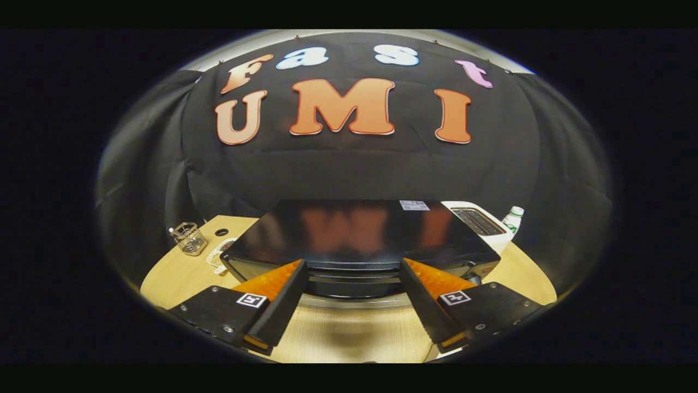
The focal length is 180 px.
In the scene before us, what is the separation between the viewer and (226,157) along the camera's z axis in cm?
71.8

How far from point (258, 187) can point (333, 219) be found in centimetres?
67.2

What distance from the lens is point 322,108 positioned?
0.603 m

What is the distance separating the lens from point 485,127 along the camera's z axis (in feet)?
1.862

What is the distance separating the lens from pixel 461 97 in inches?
20.54

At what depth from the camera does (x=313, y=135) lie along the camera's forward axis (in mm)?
662

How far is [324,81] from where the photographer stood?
1.808ft

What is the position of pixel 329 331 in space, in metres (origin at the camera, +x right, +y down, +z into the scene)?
(-0.047, 0.277, 0.252)

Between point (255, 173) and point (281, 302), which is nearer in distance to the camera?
point (281, 302)

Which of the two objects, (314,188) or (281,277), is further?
(314,188)

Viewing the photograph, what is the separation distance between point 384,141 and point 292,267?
2.105 feet

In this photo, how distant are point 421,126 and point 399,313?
0.709m

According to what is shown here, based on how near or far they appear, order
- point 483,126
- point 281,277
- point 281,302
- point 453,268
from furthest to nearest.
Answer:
point 483,126 → point 453,268 → point 281,277 → point 281,302

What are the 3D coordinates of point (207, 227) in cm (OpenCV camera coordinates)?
(-73.1, 13.5, 66.3)

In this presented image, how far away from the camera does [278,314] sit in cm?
7.5

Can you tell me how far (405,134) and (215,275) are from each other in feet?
2.865

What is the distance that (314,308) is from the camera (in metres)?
0.309

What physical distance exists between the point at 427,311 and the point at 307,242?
18.1cm

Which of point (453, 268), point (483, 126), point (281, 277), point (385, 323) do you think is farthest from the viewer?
point (483, 126)

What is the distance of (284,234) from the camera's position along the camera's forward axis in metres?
0.245

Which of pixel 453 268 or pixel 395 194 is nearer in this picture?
pixel 453 268

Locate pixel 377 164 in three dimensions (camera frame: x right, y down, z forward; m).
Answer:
(0.095, -0.182, 0.701)

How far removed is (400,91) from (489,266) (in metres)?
0.705
